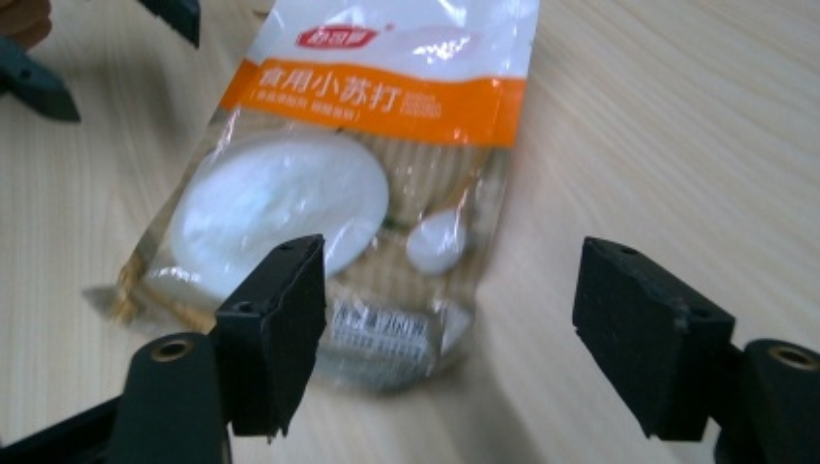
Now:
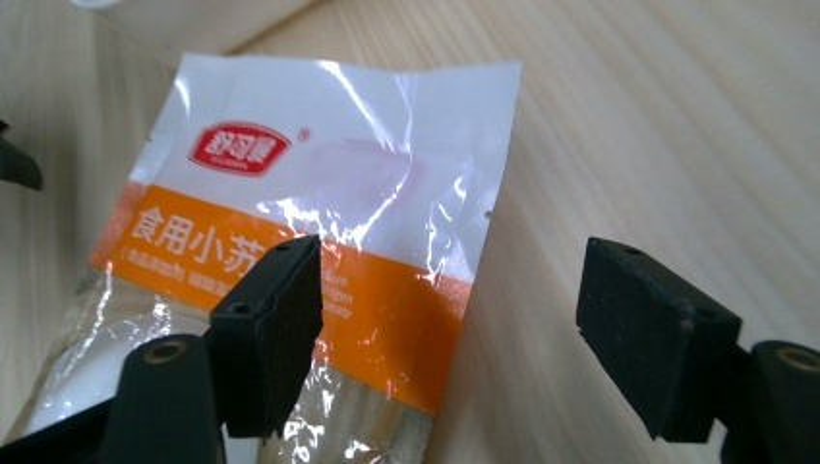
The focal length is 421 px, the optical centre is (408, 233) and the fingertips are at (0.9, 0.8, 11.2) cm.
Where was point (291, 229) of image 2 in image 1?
[391, 71]
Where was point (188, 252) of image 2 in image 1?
[310, 90]
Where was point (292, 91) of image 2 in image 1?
[375, 6]
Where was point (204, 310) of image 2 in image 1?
[326, 126]
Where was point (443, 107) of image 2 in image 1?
[491, 1]
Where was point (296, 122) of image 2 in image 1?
[383, 21]
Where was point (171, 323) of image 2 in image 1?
[296, 136]
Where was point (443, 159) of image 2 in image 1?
[495, 24]
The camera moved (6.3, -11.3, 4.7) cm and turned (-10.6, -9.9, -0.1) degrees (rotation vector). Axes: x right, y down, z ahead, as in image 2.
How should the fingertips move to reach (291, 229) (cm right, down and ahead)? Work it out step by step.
Same point in image 1: (391, 71)
Lens distortion: small
With the camera's turn undone = (391, 71) rotated by (10.6, 9.9, 0.1) degrees = (467, -29)
Disparity in y = -29 - 229 = -258 px
Pixels from centre = -29 - 233 = -262 px
Depth = (focal length * move down - pixels from centre * move ahead) / disparity = (421 * (-11.3) - (-262) * 4.7) / (-258) = (-4757.3 - (-1231.4)) / (-258) = -3525.9 / (-258) = 13.7 cm
Right of the camera = (x - centre x) * depth / focal length = (291 - 408) * 13.7 / 421 = -3.8 cm
Down from the camera = (y - centre y) * depth / focal length = (229 - 233) * 13.7 / 421 = -0.1 cm
From the fingertips = (right, down, depth) - fingertips = (-3.8, -0.1, 13.7) - (0.9, 0.8, 11.2) = (-4.7, -0.9, 2.5) cm
Between the fingers? no
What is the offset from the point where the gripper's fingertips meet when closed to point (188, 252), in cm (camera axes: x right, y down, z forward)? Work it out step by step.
Same point in image 1: (310, 90)
Lens distortion: small
With the camera's turn undone = (310, 90) rotated by (10.6, 9.9, 0.1) degrees = (380, 1)
Disparity in y = 1 - 252 = -251 px
Pixels from centre = 1 - 233 = -232 px
Depth = (focal length * move down - pixels from centre * move ahead) / disparity = (421 * (-11.3) - (-232) * 4.7) / (-251) = (-4757.3 - (-1090.4)) / (-251) = -3666.9 / (-251) = 14.6 cm
Right of the camera = (x - centre x) * depth / focal length = (188 - 408) * 14.6 / 421 = -7.6 cm
Down from the camera = (y - centre y) * depth / focal length = (252 - 233) * 14.6 / 421 = 0.7 cm
From the fingertips = (right, down, depth) - fingertips = (-7.6, 0.7, 14.6) - (0.9, 0.8, 11.2) = (-8.5, -0.1, 3.4) cm
Between the fingers? no
